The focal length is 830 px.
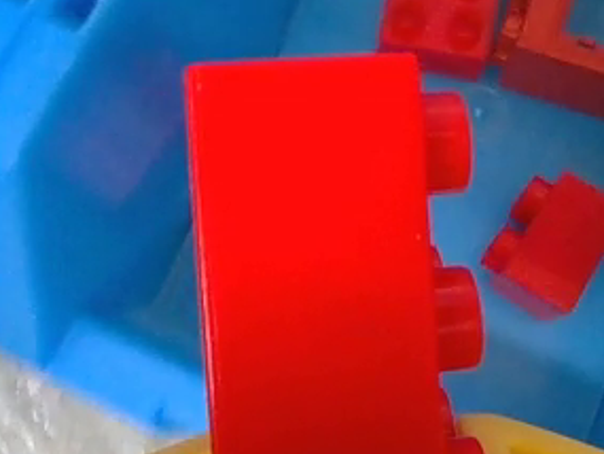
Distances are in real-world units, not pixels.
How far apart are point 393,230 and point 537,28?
0.17 metres

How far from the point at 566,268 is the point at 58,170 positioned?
0.403 feet

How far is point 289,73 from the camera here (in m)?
0.07

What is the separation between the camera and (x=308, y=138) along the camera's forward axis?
0.212 feet

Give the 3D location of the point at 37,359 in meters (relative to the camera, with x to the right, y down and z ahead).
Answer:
(-0.056, 0.028, 0.182)

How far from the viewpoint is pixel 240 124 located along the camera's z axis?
2.54 inches

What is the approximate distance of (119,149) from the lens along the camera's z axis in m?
0.17

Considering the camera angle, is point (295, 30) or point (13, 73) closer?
point (13, 73)

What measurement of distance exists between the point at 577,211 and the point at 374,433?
154 mm

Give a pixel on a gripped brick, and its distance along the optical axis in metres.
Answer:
(323, 344), 0.065 metres

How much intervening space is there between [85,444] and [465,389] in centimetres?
10.6

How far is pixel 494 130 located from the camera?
0.793ft

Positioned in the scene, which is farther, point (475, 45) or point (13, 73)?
point (475, 45)

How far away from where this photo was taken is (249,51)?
0.22 metres

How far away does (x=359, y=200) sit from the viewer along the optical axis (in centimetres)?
6.5

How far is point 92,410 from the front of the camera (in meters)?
0.24

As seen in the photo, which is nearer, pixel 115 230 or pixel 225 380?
pixel 225 380

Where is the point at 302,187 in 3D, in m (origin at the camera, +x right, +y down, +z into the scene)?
(0.000, -0.003, 0.065)
